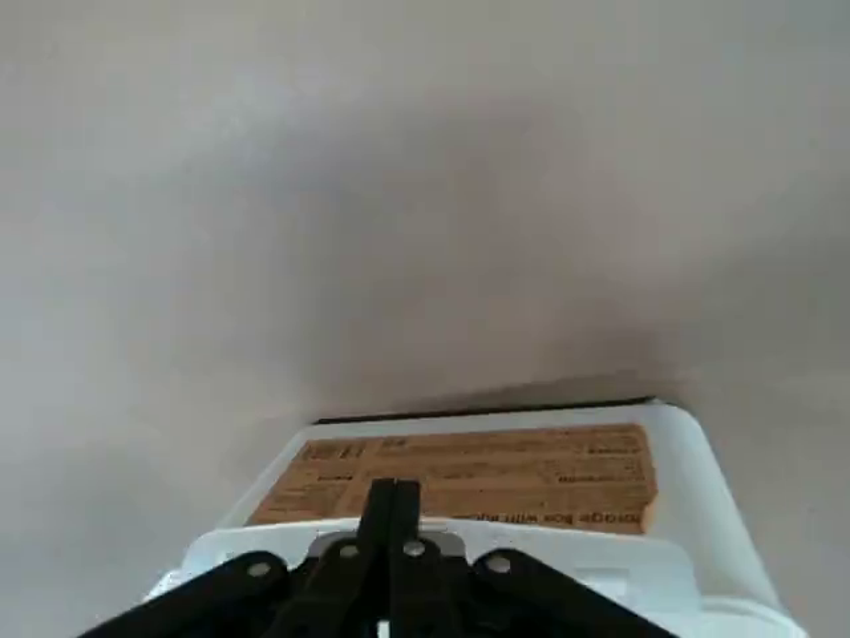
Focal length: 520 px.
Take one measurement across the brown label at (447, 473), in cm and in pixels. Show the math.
True size ≈ 15.2 cm
Edges: (286, 470), (653, 479)
Apparent size = √((653 - 286)² + (479 - 470)²) = 367 px
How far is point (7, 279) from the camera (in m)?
0.28
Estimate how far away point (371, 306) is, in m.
0.24
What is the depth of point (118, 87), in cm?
21.8
